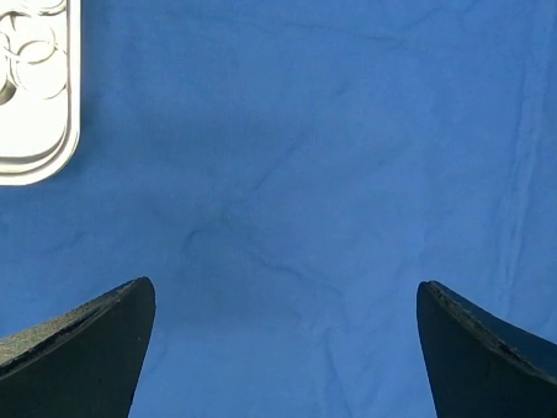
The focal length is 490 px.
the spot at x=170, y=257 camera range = 0.302 m
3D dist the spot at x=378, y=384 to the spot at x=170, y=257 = 0.195 m
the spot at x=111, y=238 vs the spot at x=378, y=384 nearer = the spot at x=111, y=238
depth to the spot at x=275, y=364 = 0.340 m
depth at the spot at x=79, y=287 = 0.289 m
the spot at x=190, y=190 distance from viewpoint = 0.297 m
